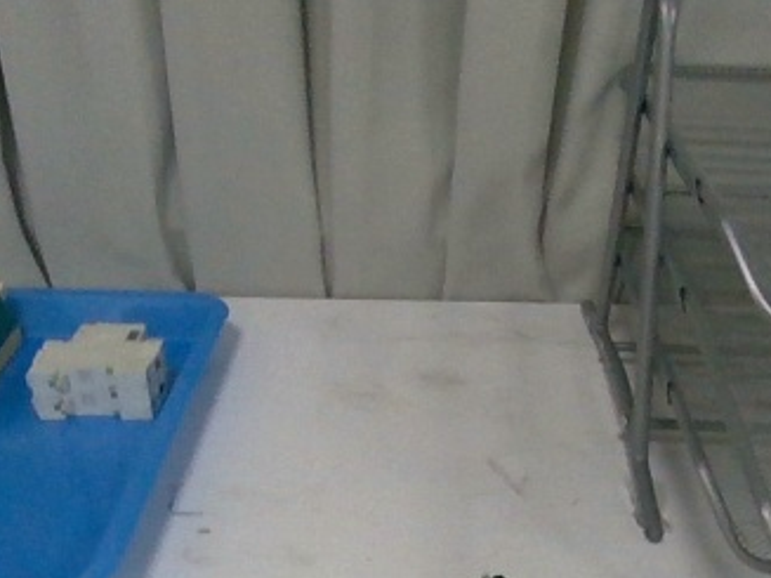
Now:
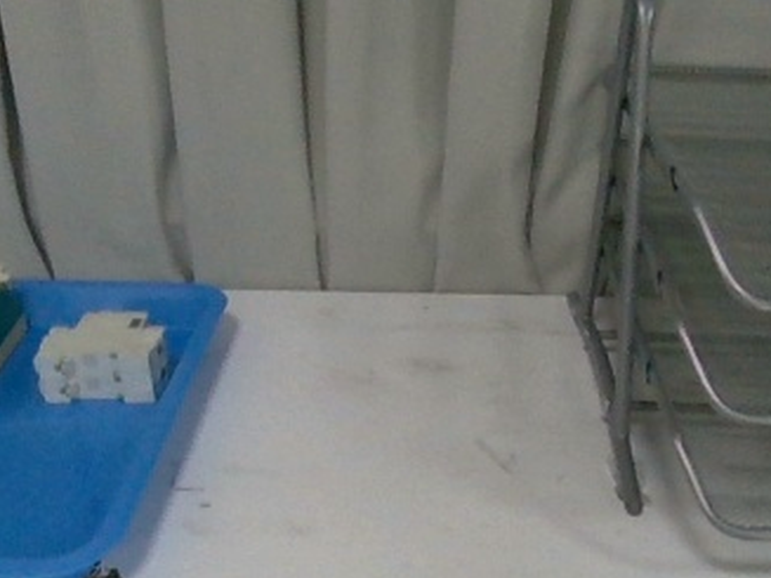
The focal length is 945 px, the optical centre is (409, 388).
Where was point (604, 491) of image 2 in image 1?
[622, 516]
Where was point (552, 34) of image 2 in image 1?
[567, 33]
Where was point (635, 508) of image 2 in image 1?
[655, 535]
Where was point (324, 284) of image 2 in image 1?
[328, 292]
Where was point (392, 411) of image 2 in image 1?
[400, 429]
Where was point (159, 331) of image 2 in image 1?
[157, 344]
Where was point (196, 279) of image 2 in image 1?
[197, 288]
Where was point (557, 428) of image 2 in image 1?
[572, 447]
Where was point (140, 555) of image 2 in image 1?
out of view
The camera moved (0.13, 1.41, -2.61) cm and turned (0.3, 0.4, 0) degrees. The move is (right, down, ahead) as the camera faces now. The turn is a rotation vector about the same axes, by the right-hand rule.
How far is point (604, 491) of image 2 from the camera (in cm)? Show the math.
Match in image 1: (622, 516)
Lens distortion: small
Corrected for the turn = (622, 516) rotated by (-0.3, -0.4, 0) degrees = (615, 521)
Disparity in y = 521 - 491 = 30 px
Pixels from centre = 521 - 388 = 133 px
Depth = (focal length * move down - pixels from centre * move ahead) / disparity = (945 * 1.41 - 133 * (-2.61)) / 30 = (1332.45 - (-347.13)) / 30 = 1679.58 / 30 = 56.0 cm
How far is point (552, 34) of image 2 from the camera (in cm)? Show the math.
Match in image 1: (567, 33)
Lens distortion: small
Corrected for the turn = (567, 33) rotated by (-0.3, -0.4, 0) degrees = (560, 39)
Disparity in x = 560 - 552 = 8 px, too small to triangulate
Depth by eye: about 66.3 cm
